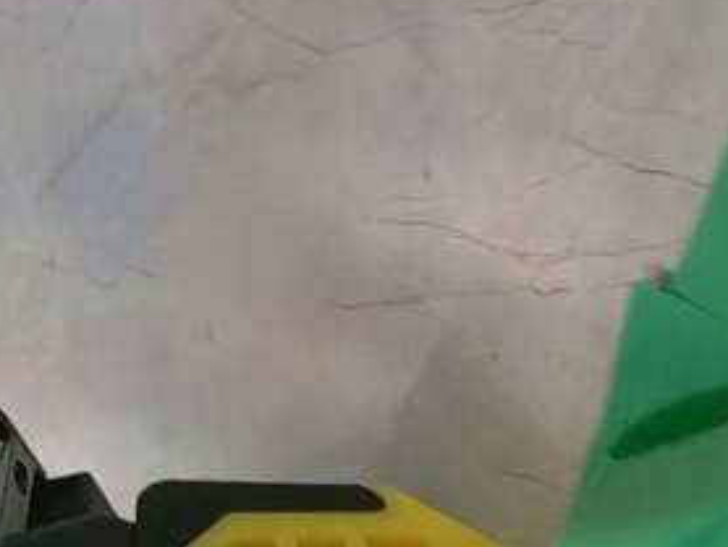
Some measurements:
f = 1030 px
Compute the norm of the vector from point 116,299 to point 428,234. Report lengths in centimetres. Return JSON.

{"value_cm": 11.8}

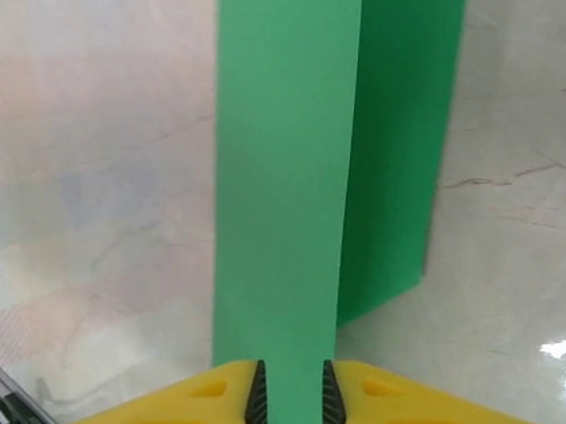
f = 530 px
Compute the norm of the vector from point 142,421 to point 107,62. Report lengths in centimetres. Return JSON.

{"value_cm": 23.2}

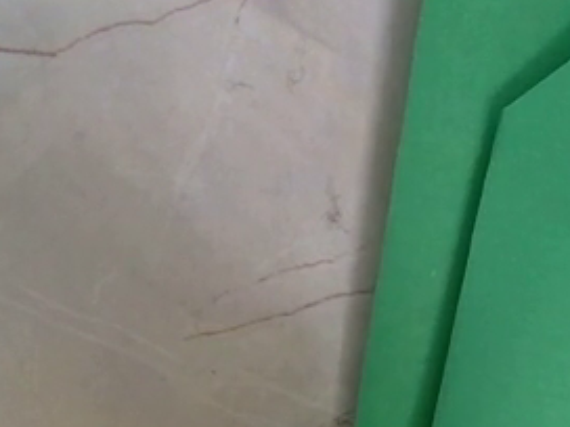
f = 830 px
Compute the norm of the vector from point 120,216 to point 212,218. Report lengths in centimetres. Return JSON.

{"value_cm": 0.9}

